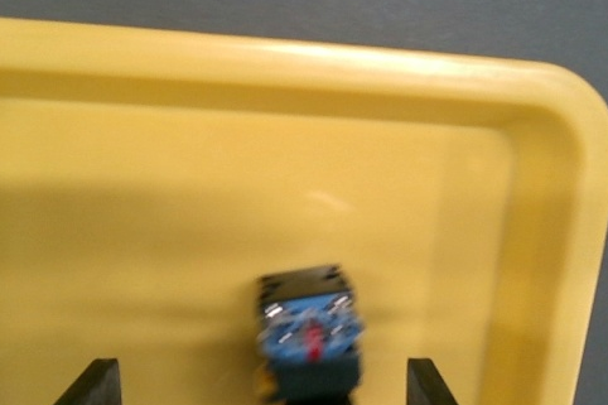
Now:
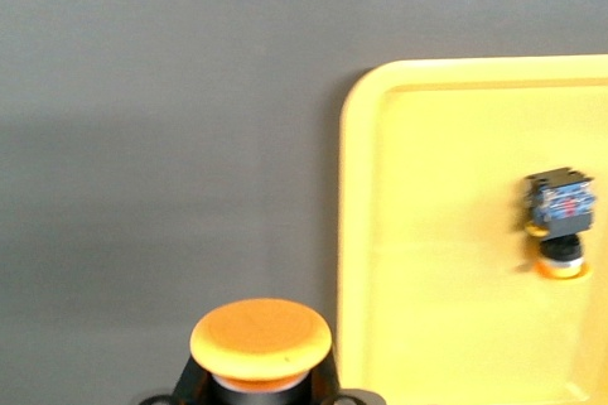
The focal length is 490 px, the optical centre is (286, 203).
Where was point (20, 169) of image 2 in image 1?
out of view
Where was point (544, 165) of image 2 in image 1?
[296, 257]
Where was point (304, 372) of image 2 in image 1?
moved
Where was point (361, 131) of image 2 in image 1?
out of view
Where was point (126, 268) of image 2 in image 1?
out of view
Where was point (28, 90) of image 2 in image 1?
out of view
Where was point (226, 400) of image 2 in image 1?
moved
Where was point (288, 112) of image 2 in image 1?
out of view
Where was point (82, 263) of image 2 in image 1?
out of view
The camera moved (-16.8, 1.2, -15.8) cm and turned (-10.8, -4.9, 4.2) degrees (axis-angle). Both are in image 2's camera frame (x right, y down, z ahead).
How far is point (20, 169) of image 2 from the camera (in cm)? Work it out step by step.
Same point in image 1: out of view, so can't triangulate
Depth by eye ~ 33.3 cm
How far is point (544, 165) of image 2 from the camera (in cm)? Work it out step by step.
Same point in image 1: (296, 257)
Lens distortion: small
With the camera's turn undone = (296, 257) rotated by (10.8, 4.9, -4.2) degrees = (339, 162)
Disparity in x = 339 - 544 = -205 px
Pixels from centre = 339 - 286 = 53 px
Depth = (focal length * move right - pixels from centre * move ahead) / disparity = (490 * (-16.8) - 53 * (-15.8)) / (-205) = (-8232 - (-837.4)) / (-205) = -7394.6 / (-205) = 36.1 cm
